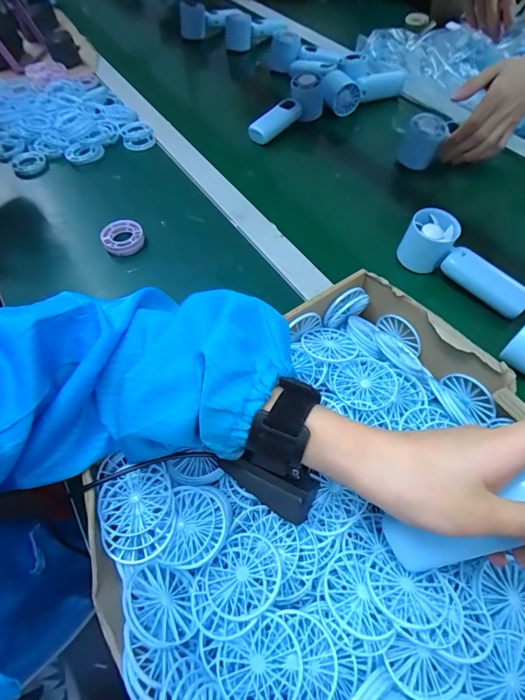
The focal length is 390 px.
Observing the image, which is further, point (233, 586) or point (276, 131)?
point (276, 131)

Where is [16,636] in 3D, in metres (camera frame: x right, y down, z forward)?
(-0.168, 0.196, 0.266)

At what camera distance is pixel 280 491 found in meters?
0.256

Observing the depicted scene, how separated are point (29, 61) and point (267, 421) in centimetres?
89.0

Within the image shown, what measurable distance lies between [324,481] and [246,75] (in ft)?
3.109

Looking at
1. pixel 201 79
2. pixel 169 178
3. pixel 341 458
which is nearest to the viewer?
pixel 341 458

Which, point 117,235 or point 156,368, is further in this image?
point 117,235

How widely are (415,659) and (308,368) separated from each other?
0.672 feet

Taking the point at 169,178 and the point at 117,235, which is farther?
the point at 169,178

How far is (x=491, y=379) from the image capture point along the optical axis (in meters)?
0.311

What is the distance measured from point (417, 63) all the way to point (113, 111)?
54.1 cm

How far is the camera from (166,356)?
239mm

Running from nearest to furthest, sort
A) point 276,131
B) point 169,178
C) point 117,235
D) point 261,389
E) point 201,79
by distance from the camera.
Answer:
point 261,389
point 117,235
point 169,178
point 276,131
point 201,79

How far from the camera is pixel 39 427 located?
0.249 meters

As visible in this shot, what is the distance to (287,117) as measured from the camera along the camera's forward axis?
0.650 m

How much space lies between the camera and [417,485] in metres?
0.202

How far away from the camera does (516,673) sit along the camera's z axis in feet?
0.767

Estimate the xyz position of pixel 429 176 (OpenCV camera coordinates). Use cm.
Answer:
(25.3, -26.4, 59.3)

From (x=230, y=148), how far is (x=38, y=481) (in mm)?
1080

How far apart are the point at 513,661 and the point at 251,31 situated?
1.069 metres

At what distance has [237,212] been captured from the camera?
20.59 inches

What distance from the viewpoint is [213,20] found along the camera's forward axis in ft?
2.871

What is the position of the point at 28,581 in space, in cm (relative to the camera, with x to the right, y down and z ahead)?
(-17.4, 17.2, 28.9)
